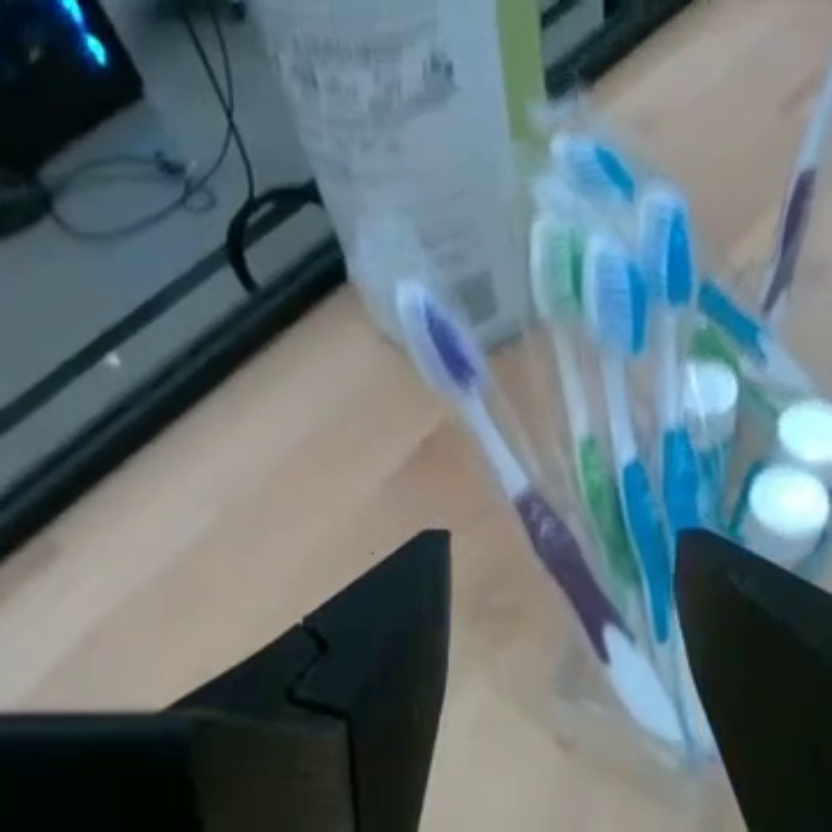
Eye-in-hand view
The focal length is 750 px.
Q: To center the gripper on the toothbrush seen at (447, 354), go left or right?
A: It's left for the toothbrush seen at (447, 354).
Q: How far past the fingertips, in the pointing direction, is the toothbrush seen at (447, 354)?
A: Roughly 0.078 m ahead of the tips.
